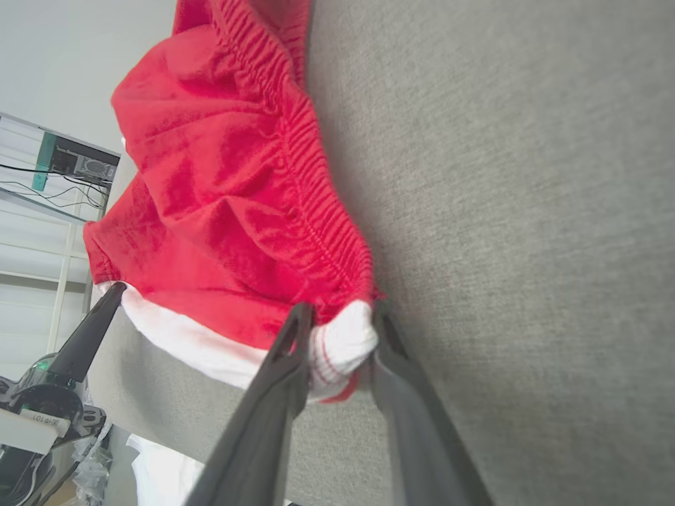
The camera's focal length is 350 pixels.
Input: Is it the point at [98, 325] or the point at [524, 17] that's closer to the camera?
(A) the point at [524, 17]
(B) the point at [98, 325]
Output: (A) the point at [524, 17]
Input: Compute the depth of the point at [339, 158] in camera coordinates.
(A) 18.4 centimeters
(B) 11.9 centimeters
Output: (B) 11.9 centimeters
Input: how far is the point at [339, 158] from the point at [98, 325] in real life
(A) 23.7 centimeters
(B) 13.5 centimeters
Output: (A) 23.7 centimeters
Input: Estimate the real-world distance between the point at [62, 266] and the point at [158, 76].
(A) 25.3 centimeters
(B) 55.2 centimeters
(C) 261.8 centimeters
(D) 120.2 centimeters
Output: (C) 261.8 centimeters
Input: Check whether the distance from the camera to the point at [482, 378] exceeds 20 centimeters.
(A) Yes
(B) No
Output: (B) No
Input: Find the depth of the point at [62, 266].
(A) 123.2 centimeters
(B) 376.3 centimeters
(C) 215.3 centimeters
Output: (C) 215.3 centimeters
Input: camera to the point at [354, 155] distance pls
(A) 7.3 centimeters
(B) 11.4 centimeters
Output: (B) 11.4 centimeters
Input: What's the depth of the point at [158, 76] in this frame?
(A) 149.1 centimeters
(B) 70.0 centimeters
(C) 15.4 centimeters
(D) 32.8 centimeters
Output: (C) 15.4 centimeters
